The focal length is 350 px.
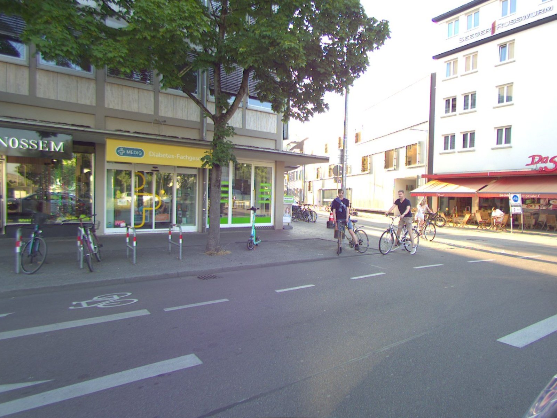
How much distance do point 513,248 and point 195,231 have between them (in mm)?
11107

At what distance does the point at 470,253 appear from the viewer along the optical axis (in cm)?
1011

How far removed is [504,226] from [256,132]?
50.9ft

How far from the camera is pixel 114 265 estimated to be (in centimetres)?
743

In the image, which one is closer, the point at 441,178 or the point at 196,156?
the point at 196,156

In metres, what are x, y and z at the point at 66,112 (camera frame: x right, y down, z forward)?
(-6.74, -2.95, 11.16)

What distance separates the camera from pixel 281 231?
14.7 metres

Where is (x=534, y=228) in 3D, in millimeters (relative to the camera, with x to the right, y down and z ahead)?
(14968, 1102, 19826)

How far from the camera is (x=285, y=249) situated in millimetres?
10132

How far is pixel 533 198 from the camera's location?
21.8 m

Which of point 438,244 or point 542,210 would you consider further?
point 542,210

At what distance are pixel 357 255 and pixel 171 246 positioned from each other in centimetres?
540

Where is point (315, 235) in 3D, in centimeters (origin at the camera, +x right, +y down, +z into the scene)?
(148, 102, 1388)

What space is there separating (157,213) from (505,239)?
13.9 metres

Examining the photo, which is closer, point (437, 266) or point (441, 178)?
point (437, 266)

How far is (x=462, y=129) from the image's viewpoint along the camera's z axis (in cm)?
2598

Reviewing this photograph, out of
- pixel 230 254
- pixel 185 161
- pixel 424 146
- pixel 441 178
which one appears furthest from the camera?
pixel 424 146

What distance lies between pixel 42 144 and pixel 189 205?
5.68m

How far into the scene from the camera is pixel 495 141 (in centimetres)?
2401

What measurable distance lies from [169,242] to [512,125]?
78.9 ft

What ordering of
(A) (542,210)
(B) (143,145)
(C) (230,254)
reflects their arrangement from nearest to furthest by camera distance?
(C) (230,254), (B) (143,145), (A) (542,210)

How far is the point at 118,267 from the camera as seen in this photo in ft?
23.9

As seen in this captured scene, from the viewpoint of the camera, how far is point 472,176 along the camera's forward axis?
82.1 feet
